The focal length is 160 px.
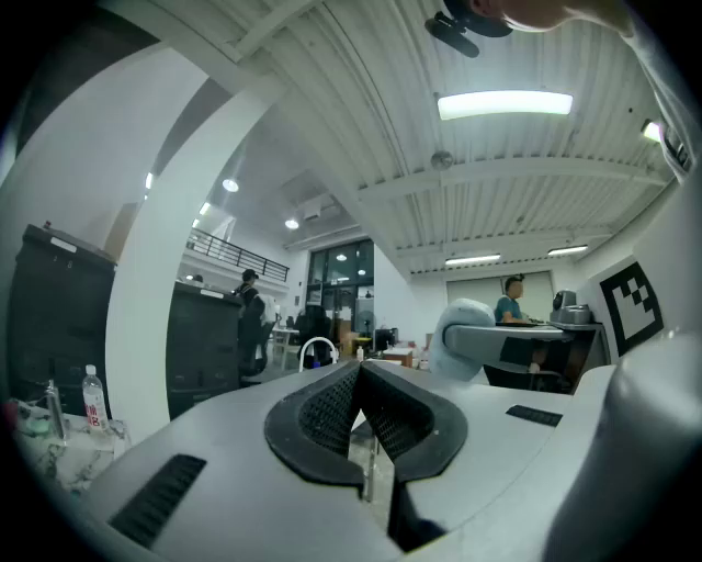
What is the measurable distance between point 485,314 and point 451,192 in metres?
2.500

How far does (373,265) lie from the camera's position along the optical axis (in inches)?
245.98

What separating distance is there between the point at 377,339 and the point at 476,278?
11.577 feet

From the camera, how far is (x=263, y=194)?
486.2 centimetres

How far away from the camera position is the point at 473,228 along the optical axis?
8.873 feet

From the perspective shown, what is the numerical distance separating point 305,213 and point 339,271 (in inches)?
106.52

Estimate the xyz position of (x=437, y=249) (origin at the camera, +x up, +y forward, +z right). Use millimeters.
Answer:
(640, 3389, 1759)

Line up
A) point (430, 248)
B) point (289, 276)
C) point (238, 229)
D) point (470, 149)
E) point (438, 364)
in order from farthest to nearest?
1. point (289, 276)
2. point (238, 229)
3. point (430, 248)
4. point (470, 149)
5. point (438, 364)

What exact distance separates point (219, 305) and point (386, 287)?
511.0 centimetres

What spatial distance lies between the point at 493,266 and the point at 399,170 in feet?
14.796

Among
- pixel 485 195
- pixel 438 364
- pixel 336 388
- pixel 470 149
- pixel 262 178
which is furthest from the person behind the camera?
pixel 262 178

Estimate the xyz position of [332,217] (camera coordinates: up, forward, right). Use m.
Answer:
(2.311, 6.008, -0.895)

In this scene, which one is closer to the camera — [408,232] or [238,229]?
[408,232]

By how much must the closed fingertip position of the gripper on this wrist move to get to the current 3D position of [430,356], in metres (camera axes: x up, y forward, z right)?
(-0.023, 0.038, 0.065)

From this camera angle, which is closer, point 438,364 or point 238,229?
point 438,364

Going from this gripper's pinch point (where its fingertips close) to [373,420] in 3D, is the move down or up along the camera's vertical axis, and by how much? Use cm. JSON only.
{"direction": "down", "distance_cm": 3.7}

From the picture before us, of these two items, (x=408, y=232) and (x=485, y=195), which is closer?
(x=485, y=195)

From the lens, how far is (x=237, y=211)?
534.0cm

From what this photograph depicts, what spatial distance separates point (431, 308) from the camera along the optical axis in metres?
4.759

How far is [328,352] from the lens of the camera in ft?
6.965

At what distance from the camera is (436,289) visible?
485.6 cm

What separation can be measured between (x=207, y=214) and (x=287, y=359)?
5.711 m

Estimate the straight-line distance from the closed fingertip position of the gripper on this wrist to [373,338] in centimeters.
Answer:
518.9

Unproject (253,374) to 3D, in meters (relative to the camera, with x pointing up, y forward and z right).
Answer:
(-1.016, 1.444, -1.085)

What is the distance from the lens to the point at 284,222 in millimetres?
6309

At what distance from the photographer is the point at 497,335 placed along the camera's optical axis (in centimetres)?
10.0

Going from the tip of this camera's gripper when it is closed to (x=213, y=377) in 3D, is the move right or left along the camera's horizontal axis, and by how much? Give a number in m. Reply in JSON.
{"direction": "left", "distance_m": 0.803}
